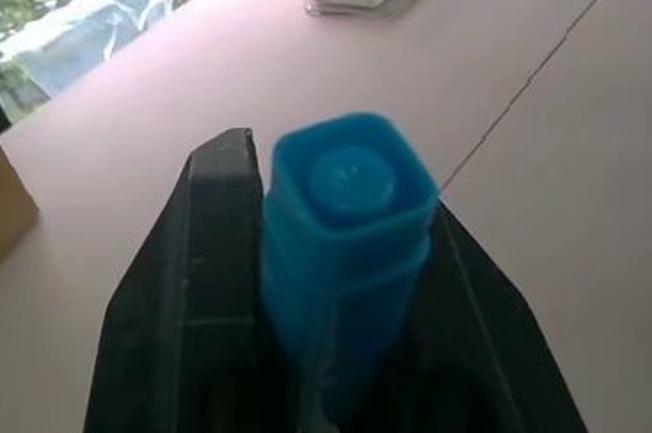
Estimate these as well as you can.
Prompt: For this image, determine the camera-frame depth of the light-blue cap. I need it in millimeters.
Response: 57 millimeters.

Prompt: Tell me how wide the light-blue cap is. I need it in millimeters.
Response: 13 millimeters.

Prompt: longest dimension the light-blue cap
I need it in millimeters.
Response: 27 millimeters.

